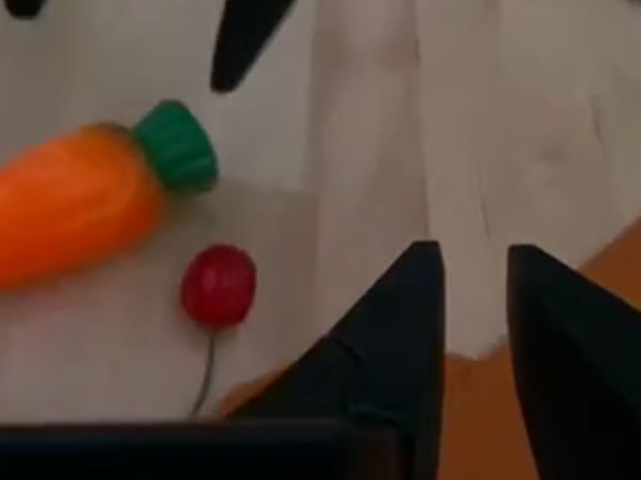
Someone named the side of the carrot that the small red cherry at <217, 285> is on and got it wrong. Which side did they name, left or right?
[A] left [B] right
[A]

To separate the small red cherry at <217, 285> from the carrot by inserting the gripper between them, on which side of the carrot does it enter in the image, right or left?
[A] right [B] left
[A]

